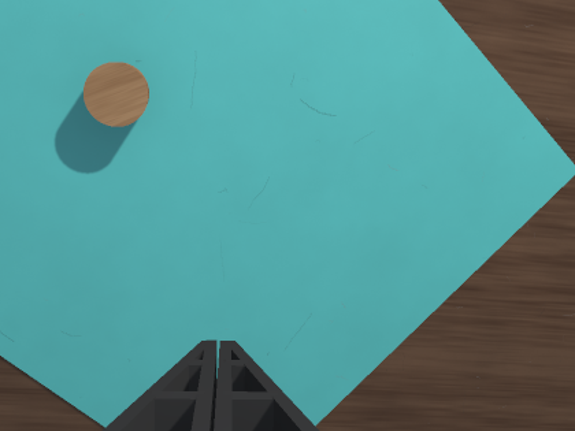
### Gripper needs to go left or right to reach the cylinder? Answer in a sentence.
To bring the tool in line with the cylinder, nudge it left.

### After going 90 mm forward, am I still short of the cylinder? Yes or no?
Yes.

### vertical gripper-frame offset to the cylinder? No need to be exact. Answer in a sentence.
Looking through the wrist camera, the vertical separation between the gripper's forward line and the cylinder is 92 mm up.

### Tell me whether the jaws would still fall short of the spot at pixel (97, 59) once pushed 300 mm along their axis. Yes or no?
No.

### Estimate how far the spot at pixel (97, 59) sits to the left or right of the gripper tips. No need to be exact. Answer in a sentence.
The horizontal offset in the image from the tool tip to the spot at pixel (97, 59) is 79 mm left.

